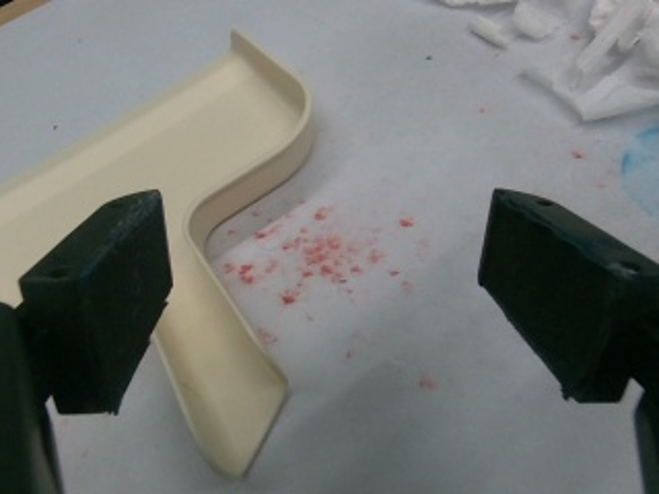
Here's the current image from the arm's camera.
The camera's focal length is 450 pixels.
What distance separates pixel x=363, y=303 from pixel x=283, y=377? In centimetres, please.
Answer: 3.6 cm.
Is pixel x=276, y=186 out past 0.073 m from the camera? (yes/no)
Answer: Yes.
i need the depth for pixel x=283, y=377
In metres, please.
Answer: 0.139 m.
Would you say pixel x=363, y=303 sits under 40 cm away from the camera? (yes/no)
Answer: Yes.
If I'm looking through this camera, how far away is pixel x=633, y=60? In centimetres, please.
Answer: 18.8 cm.
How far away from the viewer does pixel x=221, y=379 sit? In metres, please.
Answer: 0.142 m.
